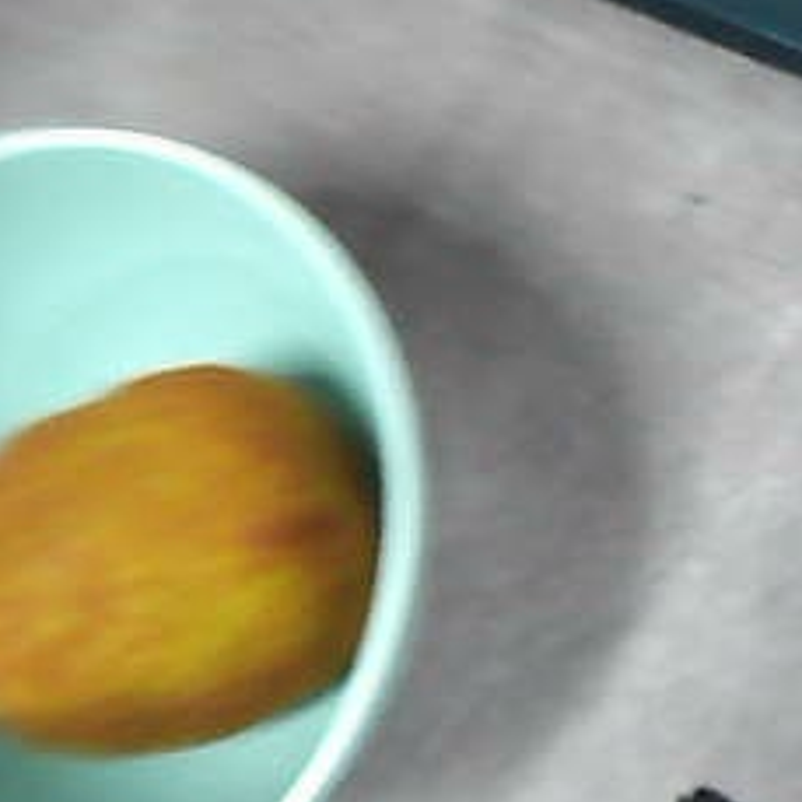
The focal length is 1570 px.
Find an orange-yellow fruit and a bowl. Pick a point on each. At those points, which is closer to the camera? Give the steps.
Orange-yellow fruit: pixel (159, 551), depth: about 22.3 cm
Bowl: pixel (1, 278), depth: about 25.8 cm
Comparison: 22.3 < 25.8
Closer: orange-yellow fruit
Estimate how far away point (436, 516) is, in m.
0.259
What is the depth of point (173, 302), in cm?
26.0
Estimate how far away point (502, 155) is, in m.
0.268
